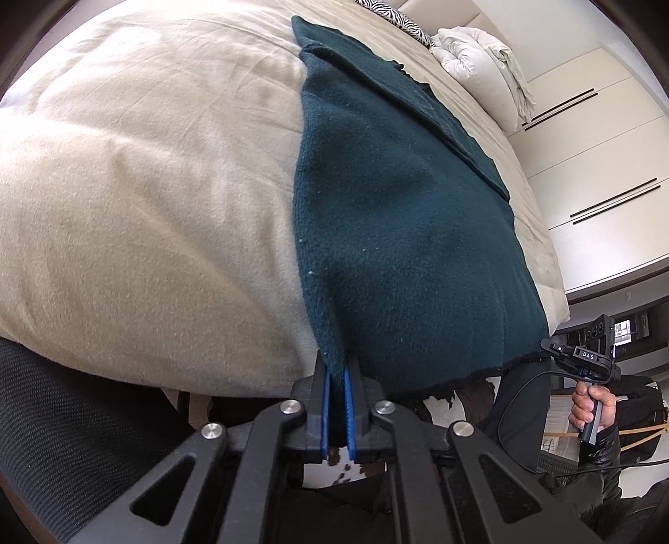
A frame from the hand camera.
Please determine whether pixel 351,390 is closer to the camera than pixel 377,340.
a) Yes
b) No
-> a)
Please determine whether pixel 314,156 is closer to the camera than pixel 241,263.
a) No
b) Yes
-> a)
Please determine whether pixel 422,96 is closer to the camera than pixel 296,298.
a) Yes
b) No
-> b)
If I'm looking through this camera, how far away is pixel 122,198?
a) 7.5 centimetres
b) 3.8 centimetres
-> a)
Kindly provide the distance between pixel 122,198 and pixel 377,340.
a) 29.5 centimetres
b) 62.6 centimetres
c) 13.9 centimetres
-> c)
